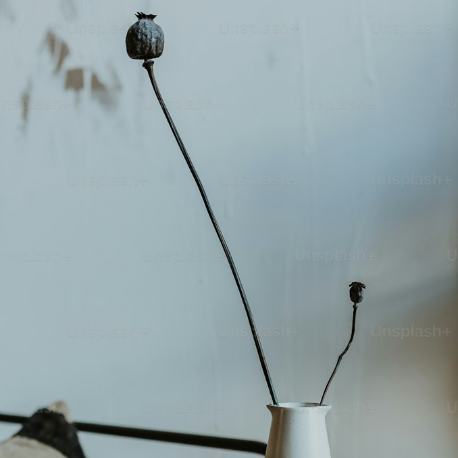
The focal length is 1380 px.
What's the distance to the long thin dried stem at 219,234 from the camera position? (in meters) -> 1.41 m
